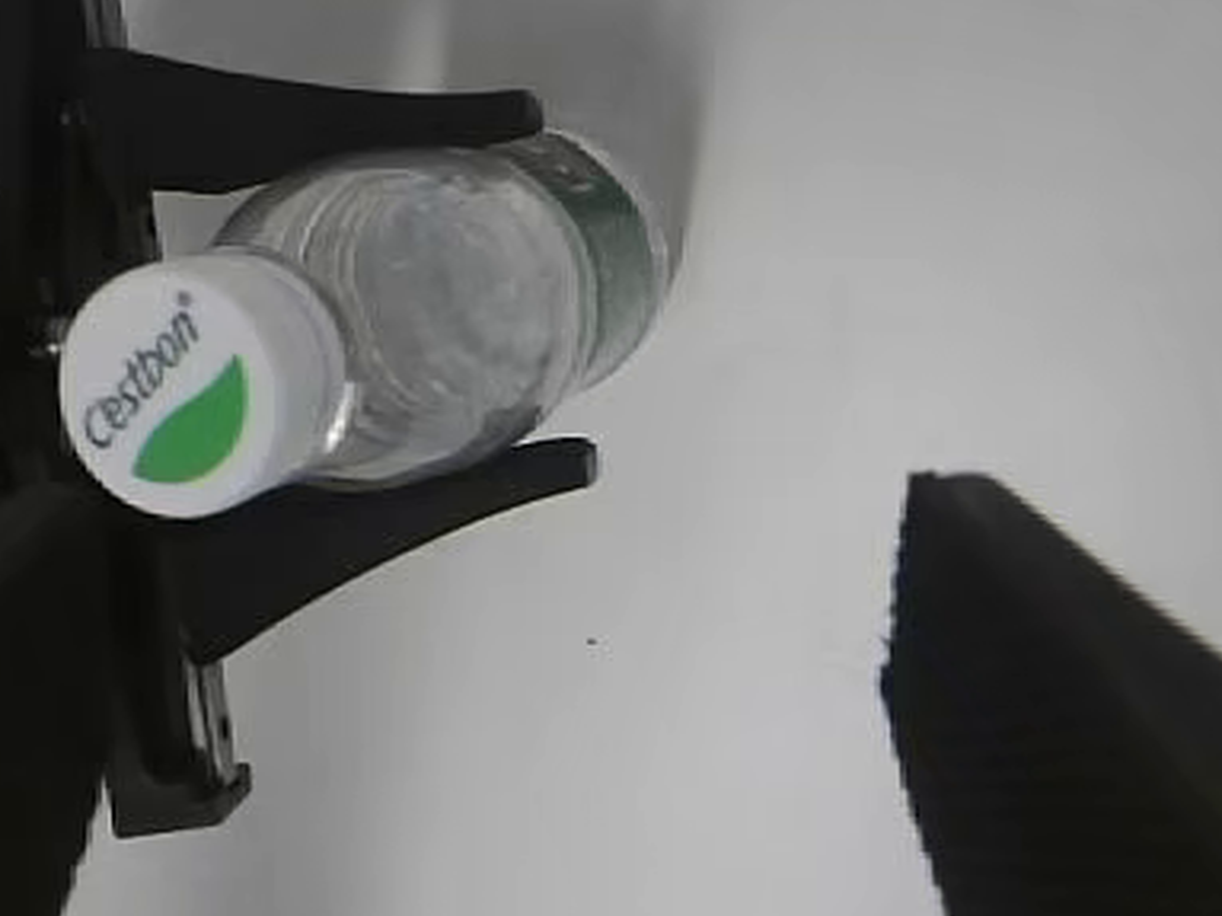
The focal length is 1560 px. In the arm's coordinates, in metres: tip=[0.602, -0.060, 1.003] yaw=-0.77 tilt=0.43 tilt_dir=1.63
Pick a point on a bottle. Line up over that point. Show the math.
Bottle: at (451, 314)
Going straight down, the gripper lands at: (829, 242)
Error right in the picture ~ -0.046 m
Error up in the picture ~ 0.001 m
Picture right, in the arm's axes = (cos(yaw), sin(yaw)) = (cos(-0.77), sin(-0.77)) = (0.718, -0.696)
Picture up, in the arm's axes = (-sin(yaw), cos(yaw)) = (0.696, 0.718)
Move = error right * picture right + error up * picture up = -0.046 * (0.718, -0.696) + 0.001 * (0.696, 0.718) = (-0.032, 0.033) m
Goal = tip + move = (0.602, -0.060) + (-0.032, 0.033) = (0.570, -0.027) m
Length of the move = sqrt((-0.032)**2 + 0.033**2) = 0.046 m
Lined up before the move (within 0.02 m)? 0.046 >= 0.02, so no
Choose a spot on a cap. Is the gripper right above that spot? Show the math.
Cap: at (199, 387)
Going straight down, the gripper lands at: (829, 242)
Error right in the picture ~ -0.058 m
Error up in the picture ~ 0.001 m
Picture right, in the arm's axes = (cos(yaw), sin(yaw)) = (cos(-0.77), sin(-0.77)) = (0.718, -0.696)
Picture up, in the arm's axes = (-sin(yaw), cos(yaw)) = (0.696, 0.718)
Move = error right * picture right + error up * picture up = -0.058 * (0.718, -0.696) + 0.001 * (0.696, 0.718) = (-0.041, 0.041) m
Goal = tip + move = (0.602, -0.060) + (-0.041, 0.041) = (0.561, -0.019) m
Length of the move = sqrt((-0.041)**2 + 0.041**2) = 0.058 m
Lined up (within 0.02 m)? 0.058 >= 0.02, so no
